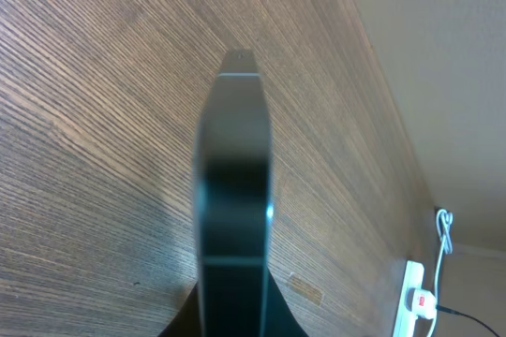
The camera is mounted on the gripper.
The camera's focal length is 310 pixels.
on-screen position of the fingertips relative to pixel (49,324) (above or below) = above
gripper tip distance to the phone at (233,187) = 2.2in
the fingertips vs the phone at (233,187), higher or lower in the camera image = lower
